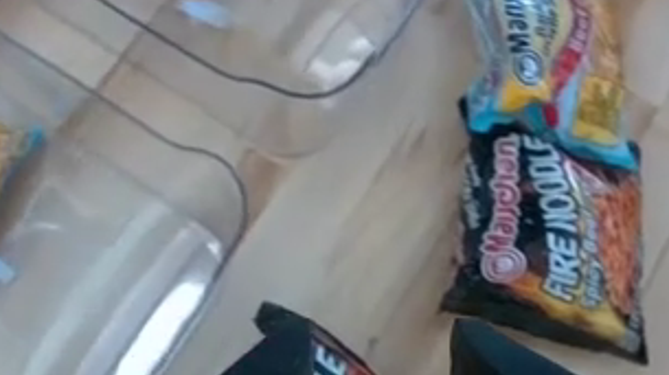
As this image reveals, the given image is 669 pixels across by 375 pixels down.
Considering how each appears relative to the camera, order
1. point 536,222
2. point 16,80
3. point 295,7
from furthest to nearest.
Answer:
point 295,7, point 16,80, point 536,222

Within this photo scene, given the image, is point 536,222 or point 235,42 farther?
point 235,42

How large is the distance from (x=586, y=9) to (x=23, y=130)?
0.35 meters

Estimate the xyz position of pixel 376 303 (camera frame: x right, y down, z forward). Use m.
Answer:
(0.024, 0.069, 0.417)

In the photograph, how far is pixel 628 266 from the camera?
1.299 feet

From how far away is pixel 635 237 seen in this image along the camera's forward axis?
40.7 cm

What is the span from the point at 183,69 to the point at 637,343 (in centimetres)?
31.6

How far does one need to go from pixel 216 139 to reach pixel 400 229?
12.6 cm

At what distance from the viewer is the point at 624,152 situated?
43.7 centimetres

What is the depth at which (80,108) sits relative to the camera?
1.438 feet

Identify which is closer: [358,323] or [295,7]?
[358,323]

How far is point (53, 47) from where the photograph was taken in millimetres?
451

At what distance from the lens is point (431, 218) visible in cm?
44.0

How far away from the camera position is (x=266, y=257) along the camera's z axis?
42.0 centimetres

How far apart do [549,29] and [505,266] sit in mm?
142

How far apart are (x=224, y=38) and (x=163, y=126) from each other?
0.07 meters

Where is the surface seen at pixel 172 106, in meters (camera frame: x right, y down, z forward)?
(-0.102, -0.050, 0.446)

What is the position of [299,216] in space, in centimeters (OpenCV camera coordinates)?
(-2.2, 1.8, 43.1)

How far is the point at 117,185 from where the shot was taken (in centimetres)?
42.4

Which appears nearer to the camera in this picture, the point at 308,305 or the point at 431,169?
the point at 308,305

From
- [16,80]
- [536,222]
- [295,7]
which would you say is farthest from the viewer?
[295,7]

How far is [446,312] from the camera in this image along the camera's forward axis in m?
0.42

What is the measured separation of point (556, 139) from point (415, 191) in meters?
0.09
